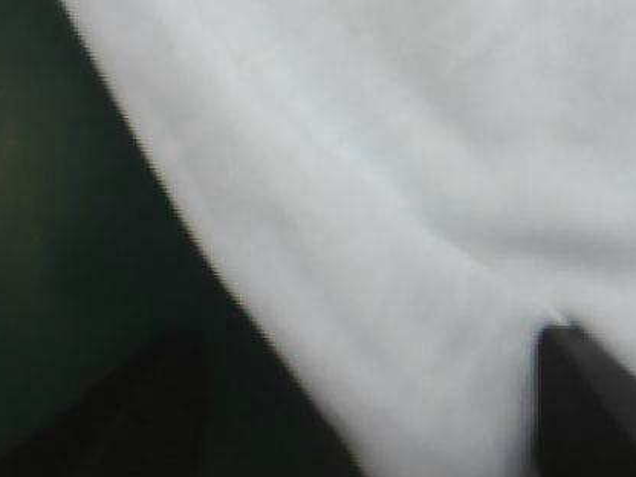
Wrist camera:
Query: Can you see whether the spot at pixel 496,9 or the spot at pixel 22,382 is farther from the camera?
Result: spot at pixel 22,382
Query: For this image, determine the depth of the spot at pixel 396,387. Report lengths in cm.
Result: 11.6
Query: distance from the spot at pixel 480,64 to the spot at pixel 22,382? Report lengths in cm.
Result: 8.7
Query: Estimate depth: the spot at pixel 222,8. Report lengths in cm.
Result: 10.4
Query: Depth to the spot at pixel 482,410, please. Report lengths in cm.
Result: 11.8
